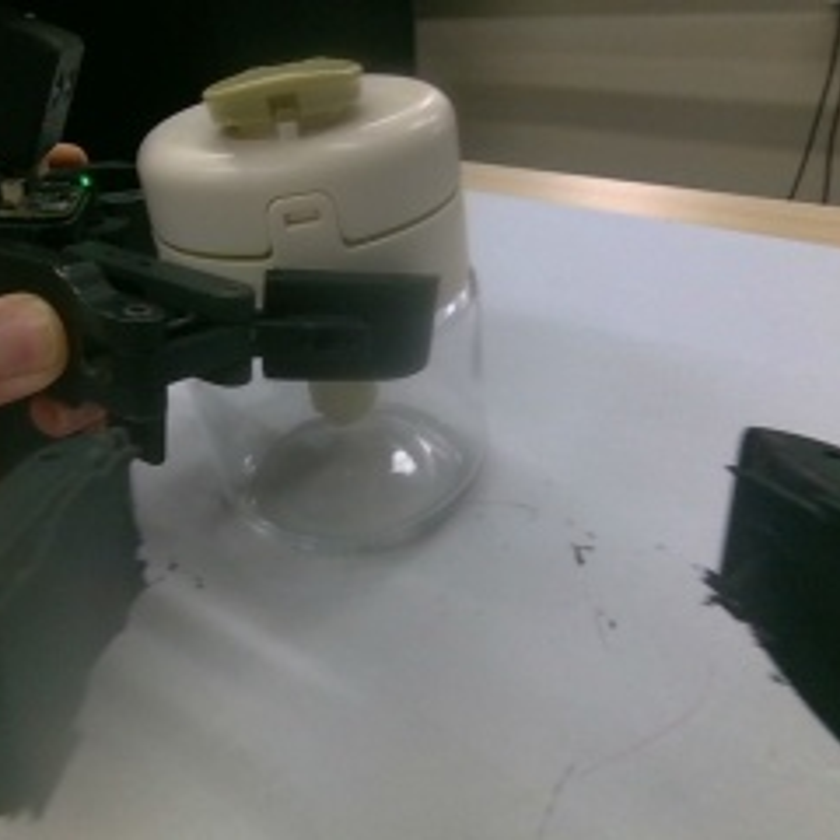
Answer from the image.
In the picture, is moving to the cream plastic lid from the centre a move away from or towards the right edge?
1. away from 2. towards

1

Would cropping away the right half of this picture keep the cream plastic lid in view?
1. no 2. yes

2

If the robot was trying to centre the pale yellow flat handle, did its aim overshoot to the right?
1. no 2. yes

2

